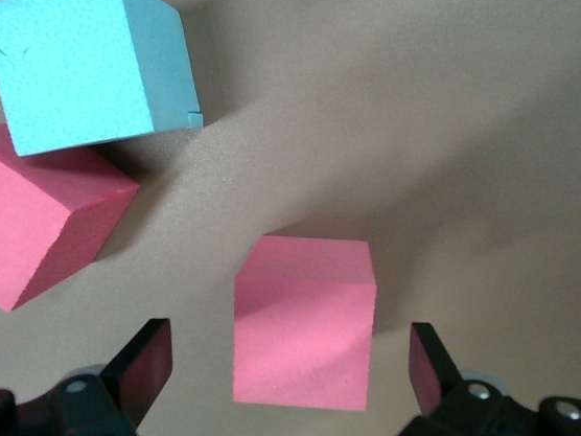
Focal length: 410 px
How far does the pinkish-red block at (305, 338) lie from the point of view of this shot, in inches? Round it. 7 inches
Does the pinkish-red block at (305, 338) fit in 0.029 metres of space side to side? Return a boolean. false
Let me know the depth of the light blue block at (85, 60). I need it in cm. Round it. 15 centimetres
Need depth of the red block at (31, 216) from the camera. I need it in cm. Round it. 17 centimetres
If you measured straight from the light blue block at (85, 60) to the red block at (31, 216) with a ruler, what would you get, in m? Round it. 0.07 metres
